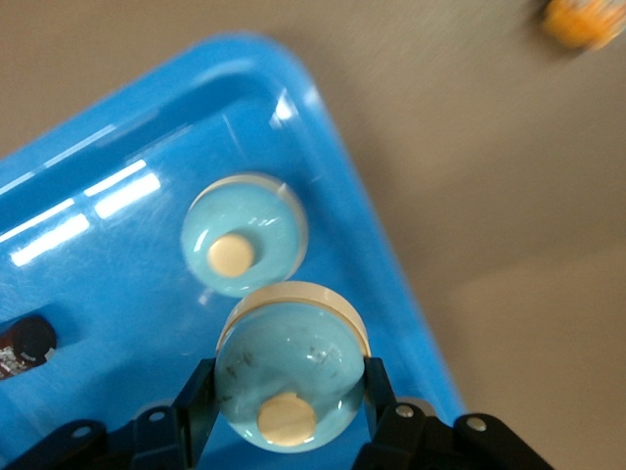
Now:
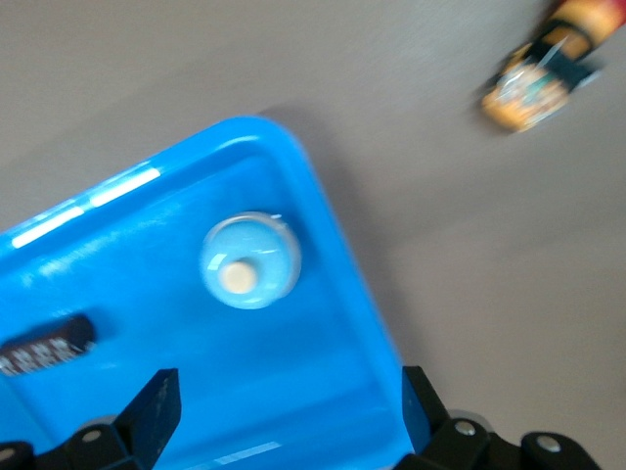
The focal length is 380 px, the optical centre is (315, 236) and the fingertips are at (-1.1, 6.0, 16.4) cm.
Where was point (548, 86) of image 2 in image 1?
out of view
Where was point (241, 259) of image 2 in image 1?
[233, 231]
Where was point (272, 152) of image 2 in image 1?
[271, 88]
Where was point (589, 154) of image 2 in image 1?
out of view
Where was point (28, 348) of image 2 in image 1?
out of view
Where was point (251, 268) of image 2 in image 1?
[246, 244]
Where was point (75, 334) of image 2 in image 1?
[29, 340]
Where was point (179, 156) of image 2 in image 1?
[145, 97]
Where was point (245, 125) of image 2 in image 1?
[234, 47]
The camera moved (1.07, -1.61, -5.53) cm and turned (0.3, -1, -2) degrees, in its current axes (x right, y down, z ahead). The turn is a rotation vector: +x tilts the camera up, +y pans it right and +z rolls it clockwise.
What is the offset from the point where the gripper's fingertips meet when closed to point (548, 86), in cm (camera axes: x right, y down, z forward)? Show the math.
In image 1: out of view, so can't triangulate
Estimated depth ≈ 19.8 cm
Right of the camera ≈ 12.3 cm
Down from the camera ≈ -7.9 cm
Offset = (right, down, depth) - fingertips = (12.3, -7.9, 19.8) - (-1.1, 6.0, 16.4) = (13.4, -13.9, 3.4) cm
Between the fingers? no
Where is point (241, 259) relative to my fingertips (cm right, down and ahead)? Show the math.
In image 1: (233, 231)
Lens distortion: small
Corrected for the turn = (233, 231) rotated by (-0.3, 1, 2) degrees = (240, 230)
Shift in y = 230 - 259 = -29 px
Pixels from centre = 230 - 236 = -6 px
Depth = (focal length · move down - pixels from centre · move ahead) / shift = (380 · (-1.61) - (-6) · (-5.53)) / (-29) = (-611.8 - 33.18) / (-29) = -644.98 / (-29) = 22.2 cm
Right of the camera = (x - centre x) · depth / focal length = (241 - 315) · 22.2 / 380 = -4.3 cm
Down from the camera = (y - centre y) · depth / focal length = (259 - 236) · 22.2 / 380 = 1.3 cm
Offset = (right, down, depth) - fingertips = (-4.3, 1.3, 22.2) - (-1.1, 6.0, 16.4) = (-3.2, -4.7, 5.8) cm
Between the fingers? no
